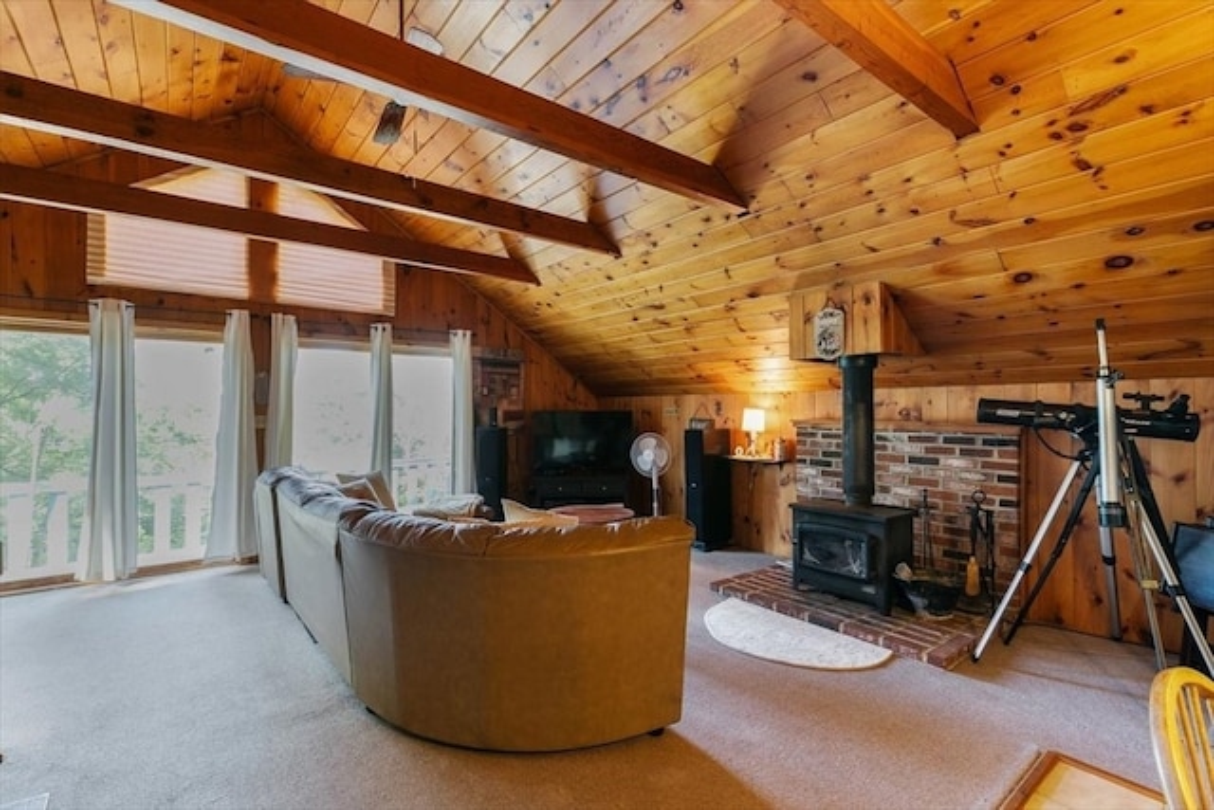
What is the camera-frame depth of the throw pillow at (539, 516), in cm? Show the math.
Opposite edges: (503, 508), (578, 523)
Actual size parallel to the image plane ≈ 38.6 cm
Size in pixels = √((578 − 503)² + (523 − 508)²) = 76 px
Focal length ≈ 610 px
Depth = focal length × actual size / size in pixels = 610 × 38.6 / 76 = 309.8 cm
